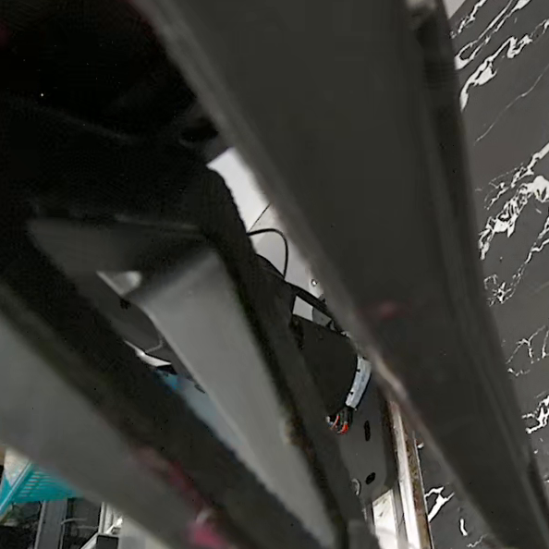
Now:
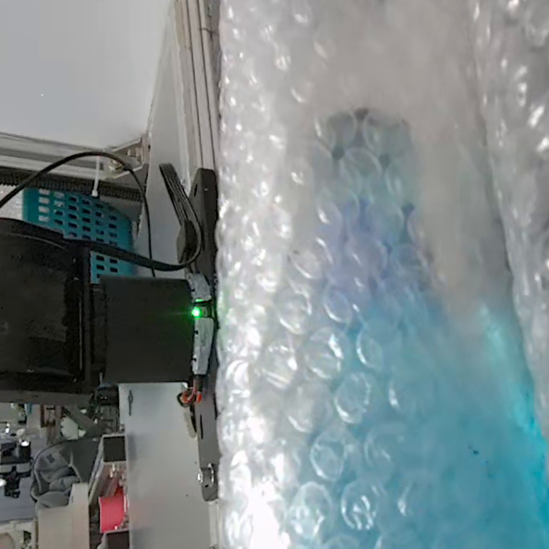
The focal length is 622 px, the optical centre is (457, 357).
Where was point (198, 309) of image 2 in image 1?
[361, 358]
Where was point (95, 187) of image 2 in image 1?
hidden
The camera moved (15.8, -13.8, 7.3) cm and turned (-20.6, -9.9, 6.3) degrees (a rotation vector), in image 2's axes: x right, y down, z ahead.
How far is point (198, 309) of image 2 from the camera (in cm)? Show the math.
In image 1: (361, 358)
Lens distortion: small
Corrected for the turn = (361, 358) rotated by (20.6, 9.9, -6.3) degrees = (455, 131)
Parallax in x = 455 - 198 = 257 px
Pixels from centre = 455 - 457 = -2 px
Depth = (focal length × move right - pixels from centre × move ahead) / parallax = (622 × 15.8 - (-2) × 7.3) / 257 = (9827.6 - (-14.6)) / 257 = 9842.2 / 257 = 38.3 cm
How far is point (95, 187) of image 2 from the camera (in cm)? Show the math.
In image 1: hidden, so can't triangulate
Depth ≈ 70.7 cm
